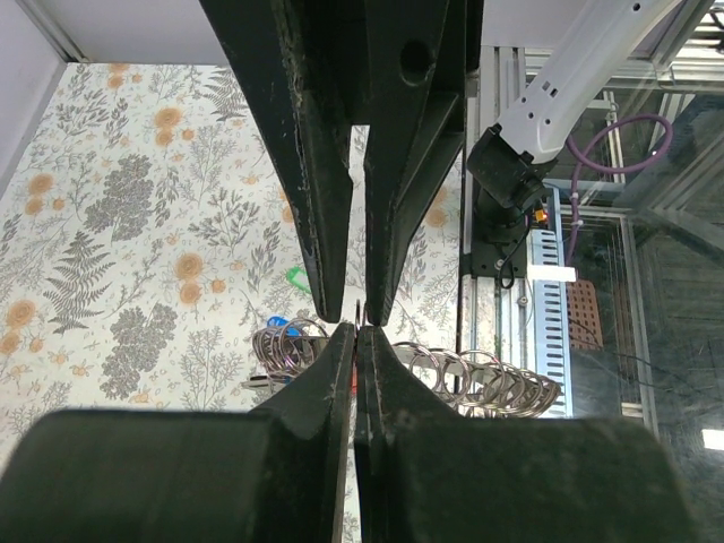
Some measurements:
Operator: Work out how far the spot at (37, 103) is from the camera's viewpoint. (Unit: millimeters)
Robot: roughly 751 mm
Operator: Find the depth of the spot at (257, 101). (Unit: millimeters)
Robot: roughly 113 mm
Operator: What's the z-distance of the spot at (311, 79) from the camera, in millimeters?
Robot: roughly 114 mm
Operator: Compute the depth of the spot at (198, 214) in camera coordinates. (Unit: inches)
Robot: roughly 25.1 in
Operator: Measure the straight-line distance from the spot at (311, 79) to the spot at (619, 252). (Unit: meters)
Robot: roughly 0.579 m
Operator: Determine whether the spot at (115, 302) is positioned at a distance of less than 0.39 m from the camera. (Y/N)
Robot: N
